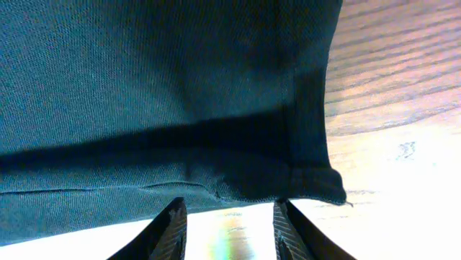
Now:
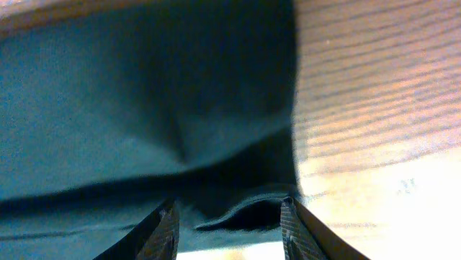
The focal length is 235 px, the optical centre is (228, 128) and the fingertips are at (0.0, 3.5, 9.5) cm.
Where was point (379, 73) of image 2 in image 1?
[386, 23]
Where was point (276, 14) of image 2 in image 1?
out of view
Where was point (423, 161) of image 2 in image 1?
[427, 124]
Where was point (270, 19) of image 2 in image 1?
out of view
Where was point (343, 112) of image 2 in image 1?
[346, 68]
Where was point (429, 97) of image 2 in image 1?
[438, 52]
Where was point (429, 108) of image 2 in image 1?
[437, 65]
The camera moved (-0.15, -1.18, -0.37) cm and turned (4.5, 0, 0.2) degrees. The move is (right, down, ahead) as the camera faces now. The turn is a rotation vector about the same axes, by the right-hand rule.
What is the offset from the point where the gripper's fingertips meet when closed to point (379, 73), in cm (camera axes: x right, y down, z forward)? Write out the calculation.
In image 1: (386, 23)
Lens distortion: small
Without the rotation = (386, 23) rotated by (-4.5, 0, -0.2) degrees = (381, 44)
Parallax in y = 44 - 73 = -29 px
Pixels from centre = 44 - 128 = -84 px
Depth = (focal length * move down - pixels from centre * move ahead) / parallax = (235 * (-1.18) - (-84) * (-0.37)) / (-29) = (-277.3 - 31.08) / (-29) = -308.38 / (-29) = 10.6 cm
Right of the camera = (x - centre x) * depth / focal length = (379 - 228) * 10.6 / 235 = 6.8 cm
Down from the camera = (y - centre y) * depth / focal length = (73 - 128) * 10.6 / 235 = -2.5 cm
Offset = (right, down, depth) - fingertips = (6.8, -2.5, 10.6) - (0.0, 3.5, 9.5) = (6.8, -6.0, 1.1) cm
Between the fingers? no
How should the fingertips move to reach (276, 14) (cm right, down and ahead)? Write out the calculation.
In image 1: out of view, so can't triangulate
Depth by eye ~ 8.8 cm
Right of the camera = (x - centre x) * depth / focal length = (276 - 228) * 8.8 / 235 = 1.8 cm
Down from the camera = (y - centre y) * depth / focal length = (14 - 128) * 8.8 / 235 = -4.3 cm
Offset = (right, down, depth) - fingertips = (1.8, -4.3, 8.8) - (0.0, 3.5, 9.5) = (1.8, -7.8, -0.7) cm
Between the fingers? no
